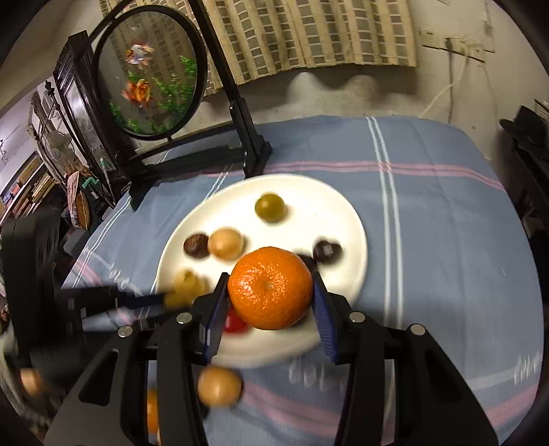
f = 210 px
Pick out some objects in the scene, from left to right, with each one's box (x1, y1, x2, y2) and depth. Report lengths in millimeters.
1. white plate: [156, 174, 367, 368], 269 mm
2. dark purple fruit: [183, 233, 209, 258], 265 mm
3. yellow fruit: [197, 365, 242, 407], 143 mm
4. yellow fruit: [208, 228, 244, 261], 246 mm
5. red tomato: [224, 307, 249, 333], 178 mm
6. green round fruit: [255, 193, 286, 223], 265 mm
7. dark purple fruit: [313, 239, 342, 264], 208 mm

